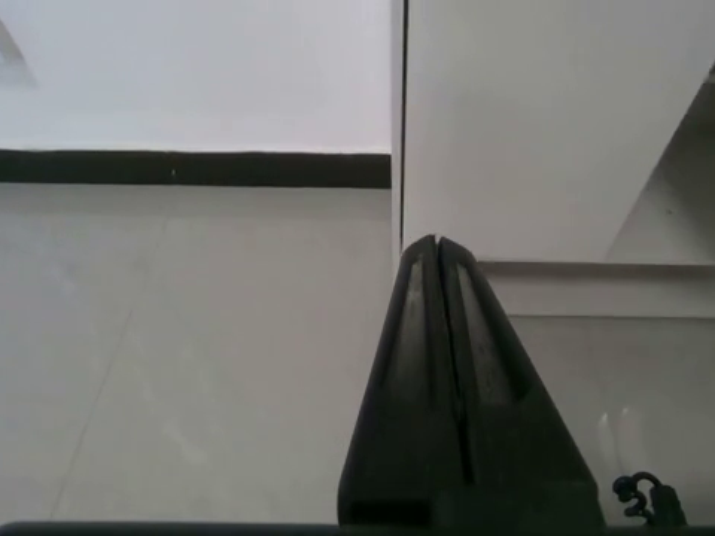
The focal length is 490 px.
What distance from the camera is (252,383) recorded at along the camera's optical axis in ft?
2.310

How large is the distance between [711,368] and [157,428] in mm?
802

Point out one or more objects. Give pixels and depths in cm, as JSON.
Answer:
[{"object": "floor", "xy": [146, 328], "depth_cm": 76.6}]

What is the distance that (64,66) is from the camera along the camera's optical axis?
777 millimetres

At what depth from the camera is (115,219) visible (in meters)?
0.891

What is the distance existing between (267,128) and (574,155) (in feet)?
1.728

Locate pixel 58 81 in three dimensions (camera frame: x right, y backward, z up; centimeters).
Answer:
(-46.5, -79.5, 29.2)

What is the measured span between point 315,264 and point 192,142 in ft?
1.003

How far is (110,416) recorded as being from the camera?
2.257 ft

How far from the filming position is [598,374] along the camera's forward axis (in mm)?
686

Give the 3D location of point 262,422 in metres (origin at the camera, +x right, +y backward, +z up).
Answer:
(-0.128, -0.670, -0.210)

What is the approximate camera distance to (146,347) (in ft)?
2.447

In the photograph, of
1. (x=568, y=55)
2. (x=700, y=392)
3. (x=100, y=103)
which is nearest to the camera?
(x=568, y=55)

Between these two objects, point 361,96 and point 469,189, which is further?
point 361,96

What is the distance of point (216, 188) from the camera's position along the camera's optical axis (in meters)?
0.925

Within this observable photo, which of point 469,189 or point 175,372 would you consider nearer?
point 469,189

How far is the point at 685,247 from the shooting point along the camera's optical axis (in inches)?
24.59

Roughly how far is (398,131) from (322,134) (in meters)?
0.389
